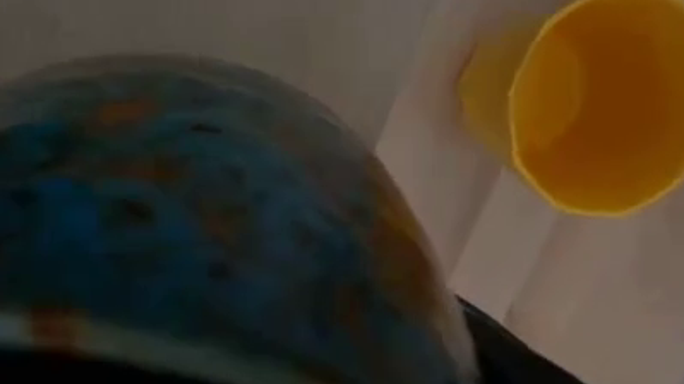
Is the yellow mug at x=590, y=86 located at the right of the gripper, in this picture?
Yes
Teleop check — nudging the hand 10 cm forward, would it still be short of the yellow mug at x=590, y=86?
Yes
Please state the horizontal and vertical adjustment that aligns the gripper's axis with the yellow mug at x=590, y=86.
Right by 10.8 cm, up by 3.4 cm
